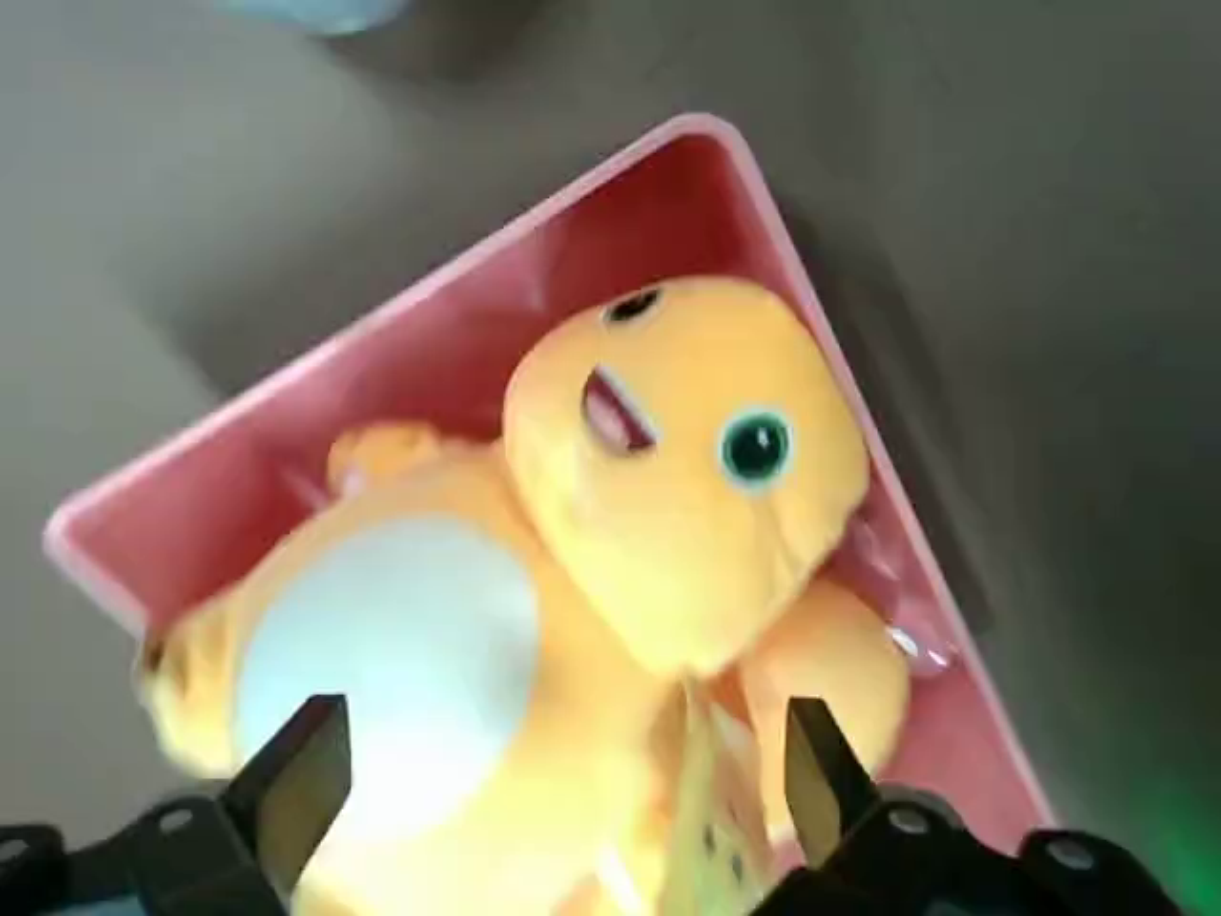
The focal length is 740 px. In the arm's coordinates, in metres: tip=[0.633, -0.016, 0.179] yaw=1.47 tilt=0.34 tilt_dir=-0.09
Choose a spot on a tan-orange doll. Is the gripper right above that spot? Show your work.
Tan-orange doll: at (516, 600)
Going straight down, the gripper lands at: (585, 574)
Error right in the picture ≈ -0.019 m
Error up in the picture ≈ -0.005 m
Picture right, in the arm's axes = (cos(yaw), sin(yaw)) = (cos(1.47), sin(1.47)) = (0.101, 0.995)
Picture up, in the arm's axes = (-sin(yaw), cos(yaw)) = (-0.995, 0.101)
Move = error right * picture right + error up * picture up = -0.019 * (0.101, 0.995) + (-0.005) * (-0.995, 0.101) = (0.003, -0.019) m
Goal = tip + move = (0.633, -0.016) + (0.003, -0.019) = (0.636, -0.035) m
Length of the move = sqrt(0.003^2 + (-0.019)^2) = 0.019 m
Lined up (within 0.02 m)? 0.019 < 0.02, so yes
